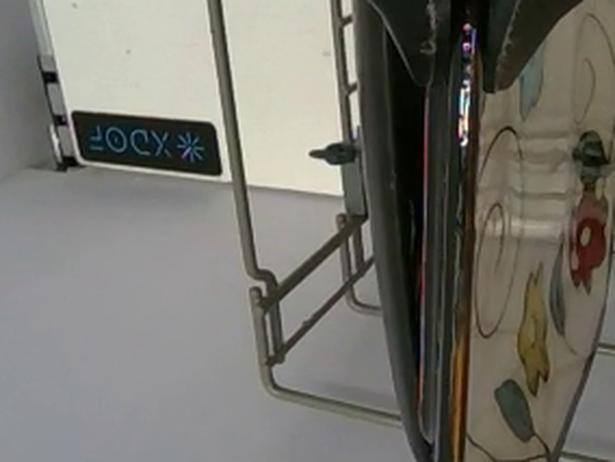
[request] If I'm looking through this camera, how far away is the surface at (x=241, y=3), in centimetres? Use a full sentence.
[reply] From the lens, the surface at (x=241, y=3) is about 46.1 cm away.
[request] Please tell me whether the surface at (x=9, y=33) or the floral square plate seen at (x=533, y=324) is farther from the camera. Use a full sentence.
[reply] Measured from the camera, the farther of the surface at (x=9, y=33) and the floral square plate seen at (x=533, y=324) is the surface at (x=9, y=33).
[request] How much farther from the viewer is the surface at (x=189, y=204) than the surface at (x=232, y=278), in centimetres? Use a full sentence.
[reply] The extra depth of the surface at (x=189, y=204) over the surface at (x=232, y=278) is 8.4 cm.
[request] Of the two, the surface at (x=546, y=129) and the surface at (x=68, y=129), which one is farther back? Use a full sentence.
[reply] Of the surface at (x=546, y=129) and the surface at (x=68, y=129), the more distant from the viewpoint is the surface at (x=68, y=129).
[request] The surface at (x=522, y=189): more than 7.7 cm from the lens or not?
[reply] Yep.
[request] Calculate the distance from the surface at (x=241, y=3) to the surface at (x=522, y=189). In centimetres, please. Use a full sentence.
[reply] The distance of the surface at (x=241, y=3) from the surface at (x=522, y=189) is about 33.1 cm.
